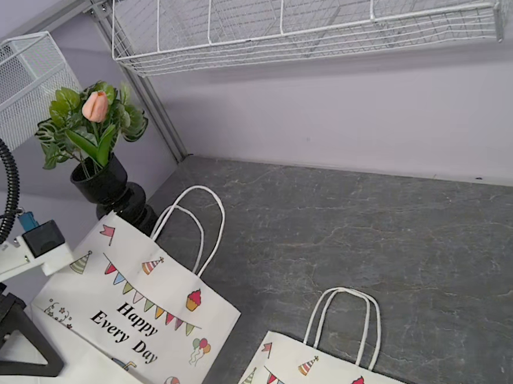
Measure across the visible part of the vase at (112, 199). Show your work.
Real span ≈ 9.0 cm
Edges: (96, 213), (134, 182)
Apparent span = √((134 - 96)² + (213 - 182)²) = 49 px
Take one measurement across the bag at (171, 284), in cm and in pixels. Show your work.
Real span ≈ 19.4 cm
Edges: (93, 228), (232, 327)
Apparent span = √((232 - 93)² + (327 - 228)²) = 171 px
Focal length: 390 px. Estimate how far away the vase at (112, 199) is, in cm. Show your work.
Distance from the camera = focal length · real span / apparent span = 390 · 9.0 / 49 = 71.6 cm
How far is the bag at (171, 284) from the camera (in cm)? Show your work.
Distance from the camera = focal length · real span / apparent span = 390 · 19.4 / 171 = 44.2 cm
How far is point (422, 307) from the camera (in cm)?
50.1
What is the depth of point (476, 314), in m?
0.470
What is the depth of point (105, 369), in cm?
39.2
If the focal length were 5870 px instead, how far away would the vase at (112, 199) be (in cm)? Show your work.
Distance from the camera = focal length · real span / apparent span = 5870 · 9.0 / 49 = 1078.2 cm
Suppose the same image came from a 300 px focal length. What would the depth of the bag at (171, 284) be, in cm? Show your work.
Distance from the camera = focal length · real span / apparent span = 300 · 19.4 / 171 = 34.0 cm
